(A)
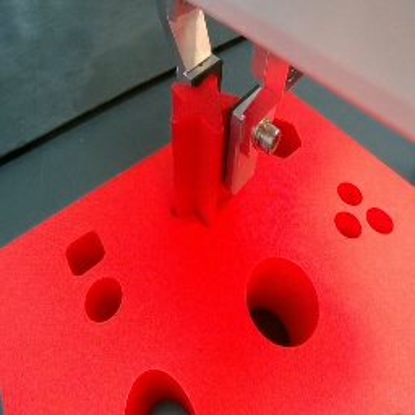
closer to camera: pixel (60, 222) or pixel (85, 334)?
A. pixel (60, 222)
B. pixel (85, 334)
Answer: B. pixel (85, 334)
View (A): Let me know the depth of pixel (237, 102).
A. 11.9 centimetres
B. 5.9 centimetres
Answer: A. 11.9 centimetres
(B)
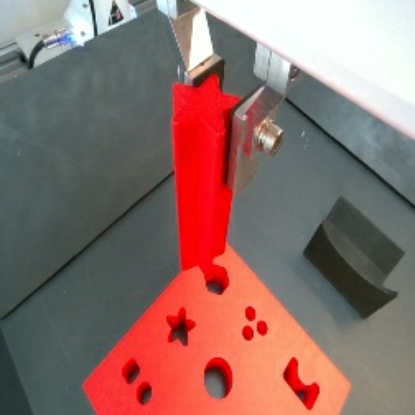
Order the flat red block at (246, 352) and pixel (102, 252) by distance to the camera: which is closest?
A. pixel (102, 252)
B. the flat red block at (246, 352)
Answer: B. the flat red block at (246, 352)
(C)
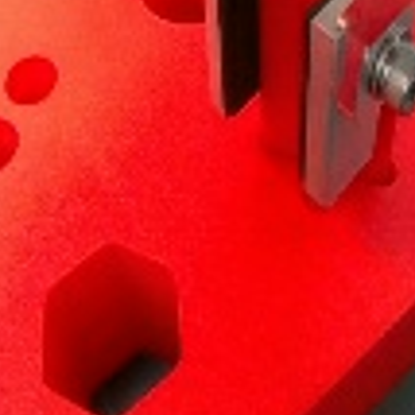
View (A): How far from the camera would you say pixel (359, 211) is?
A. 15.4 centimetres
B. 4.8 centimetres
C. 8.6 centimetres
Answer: A. 15.4 centimetres
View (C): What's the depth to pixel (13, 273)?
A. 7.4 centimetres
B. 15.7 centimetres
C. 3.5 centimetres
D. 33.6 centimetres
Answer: B. 15.7 centimetres
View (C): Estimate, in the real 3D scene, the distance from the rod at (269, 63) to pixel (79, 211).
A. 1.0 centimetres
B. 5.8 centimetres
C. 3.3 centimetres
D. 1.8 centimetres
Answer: B. 5.8 centimetres
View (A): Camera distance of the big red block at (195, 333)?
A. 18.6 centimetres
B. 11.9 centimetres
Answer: B. 11.9 centimetres
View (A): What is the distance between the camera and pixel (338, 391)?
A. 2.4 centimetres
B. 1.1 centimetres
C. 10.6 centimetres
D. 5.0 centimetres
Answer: C. 10.6 centimetres
